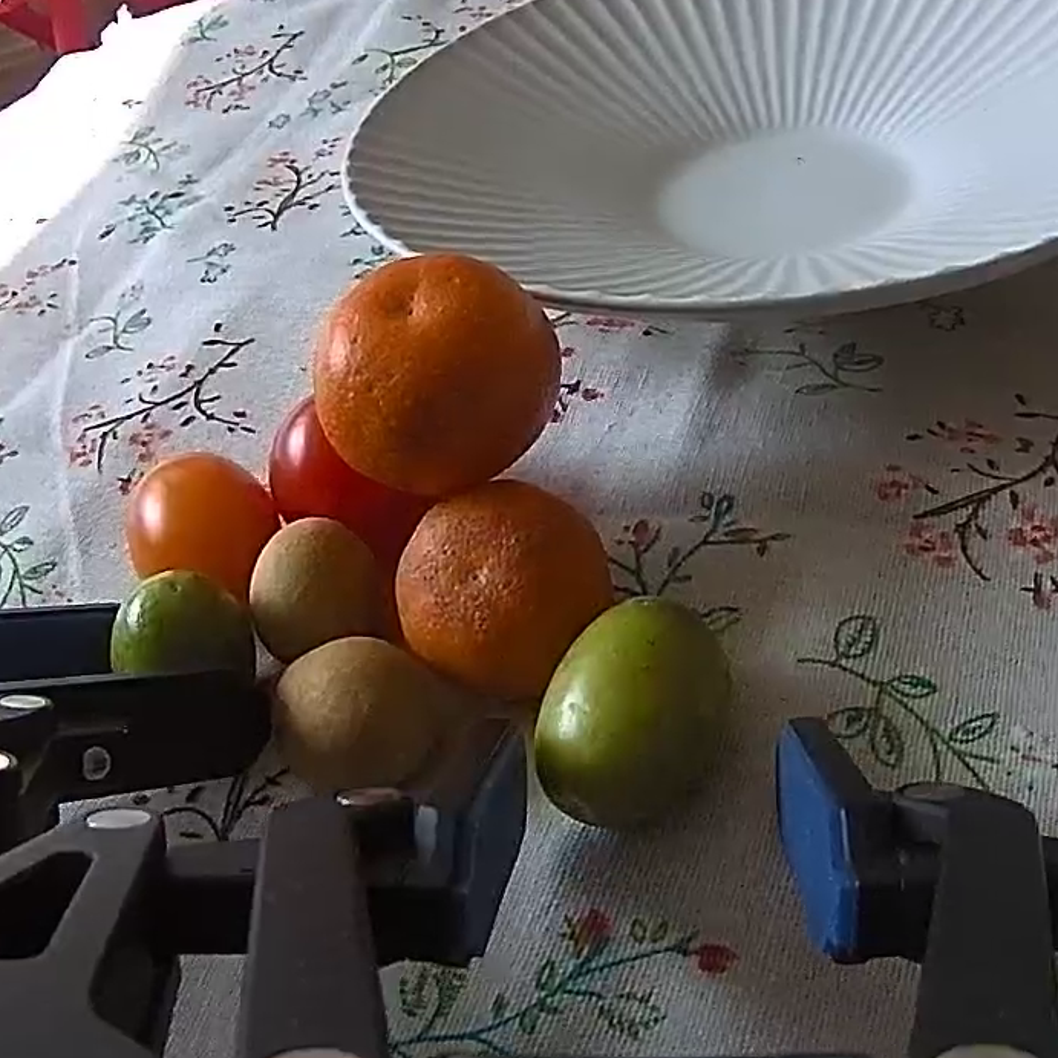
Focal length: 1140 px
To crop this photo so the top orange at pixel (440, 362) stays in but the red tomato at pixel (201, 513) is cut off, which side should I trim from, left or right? left
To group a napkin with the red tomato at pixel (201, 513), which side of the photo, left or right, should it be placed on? left
